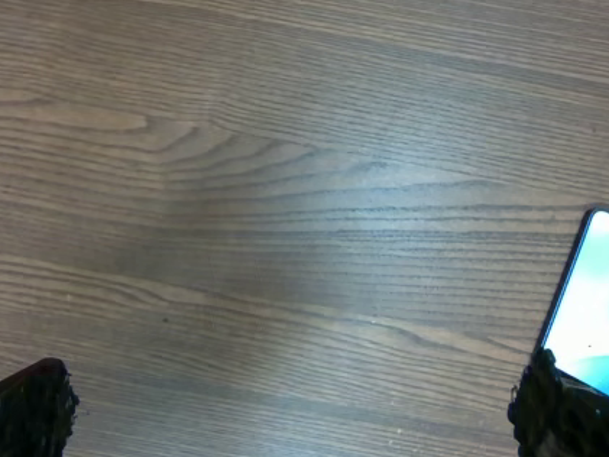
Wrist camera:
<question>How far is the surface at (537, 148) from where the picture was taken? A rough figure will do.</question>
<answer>It's 15 in away.</answer>
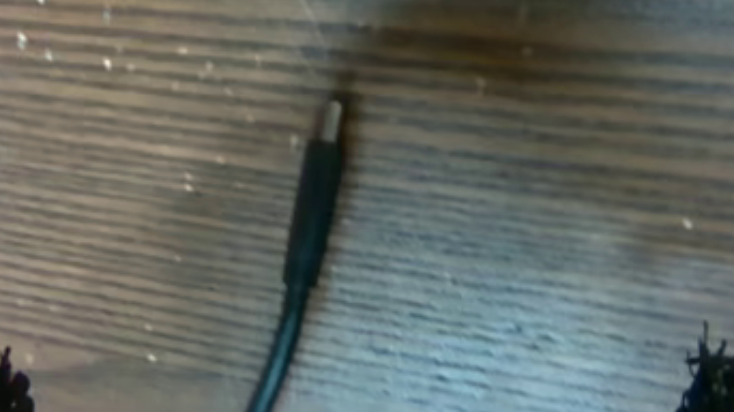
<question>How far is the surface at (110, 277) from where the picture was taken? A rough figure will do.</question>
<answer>It's 6 in away.</answer>
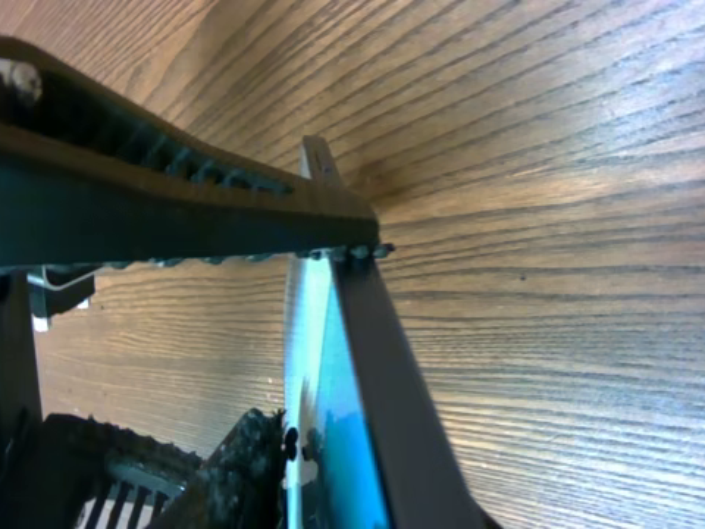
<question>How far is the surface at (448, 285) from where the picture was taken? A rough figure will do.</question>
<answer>It's 8 in away.</answer>
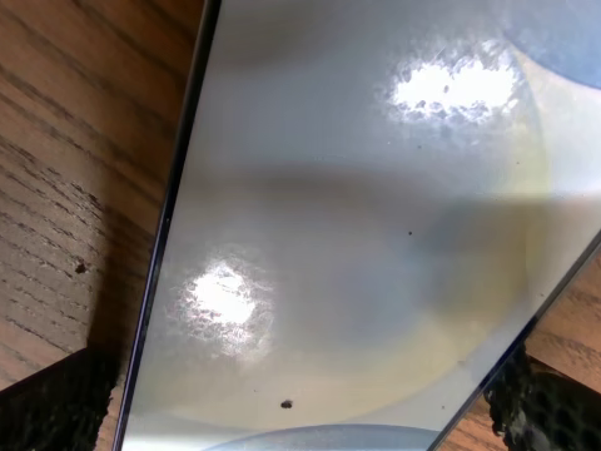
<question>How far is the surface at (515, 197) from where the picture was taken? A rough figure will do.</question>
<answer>It's 3 in away.</answer>
